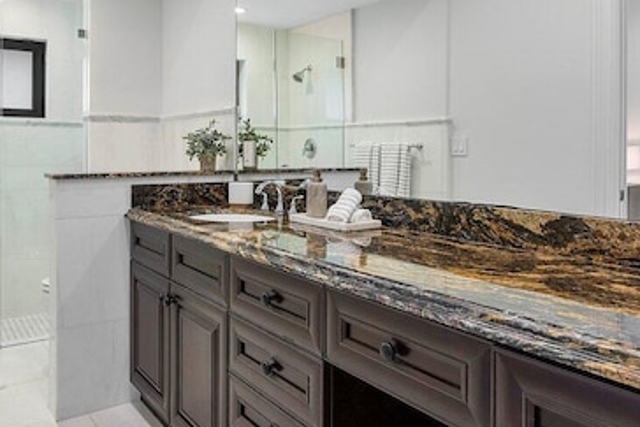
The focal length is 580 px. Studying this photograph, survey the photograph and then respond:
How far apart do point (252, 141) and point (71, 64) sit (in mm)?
1570

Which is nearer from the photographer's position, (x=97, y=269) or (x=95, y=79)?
(x=97, y=269)

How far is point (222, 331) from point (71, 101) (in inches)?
91.7

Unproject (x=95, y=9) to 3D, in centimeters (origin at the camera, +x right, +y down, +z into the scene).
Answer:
(-123, -111, 298)

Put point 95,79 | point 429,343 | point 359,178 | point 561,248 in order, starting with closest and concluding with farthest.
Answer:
1. point 429,343
2. point 561,248
3. point 359,178
4. point 95,79

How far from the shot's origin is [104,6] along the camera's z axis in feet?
9.85

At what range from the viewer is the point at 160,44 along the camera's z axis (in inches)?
125

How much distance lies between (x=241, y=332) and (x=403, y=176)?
0.70 metres

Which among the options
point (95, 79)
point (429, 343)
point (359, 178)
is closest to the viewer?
point (429, 343)

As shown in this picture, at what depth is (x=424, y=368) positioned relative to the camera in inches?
42.4

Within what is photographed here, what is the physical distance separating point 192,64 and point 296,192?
1.06 m

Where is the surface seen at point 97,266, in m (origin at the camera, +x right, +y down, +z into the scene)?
(-0.93, 0.22, 2.36)

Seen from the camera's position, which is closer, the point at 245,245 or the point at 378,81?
the point at 245,245

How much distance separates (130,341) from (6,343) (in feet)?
3.81

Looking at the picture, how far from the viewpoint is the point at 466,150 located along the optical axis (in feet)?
5.21

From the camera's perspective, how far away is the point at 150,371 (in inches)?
89.0

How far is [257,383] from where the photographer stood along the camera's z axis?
5.12 ft

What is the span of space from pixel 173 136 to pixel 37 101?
3.22 ft

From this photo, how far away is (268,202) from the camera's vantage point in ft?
8.32

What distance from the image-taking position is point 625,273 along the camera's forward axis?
4.20 feet

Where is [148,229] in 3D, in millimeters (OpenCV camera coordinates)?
(-673, 60, 2220)

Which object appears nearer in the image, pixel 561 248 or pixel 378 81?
pixel 561 248

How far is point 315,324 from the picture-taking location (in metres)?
1.32
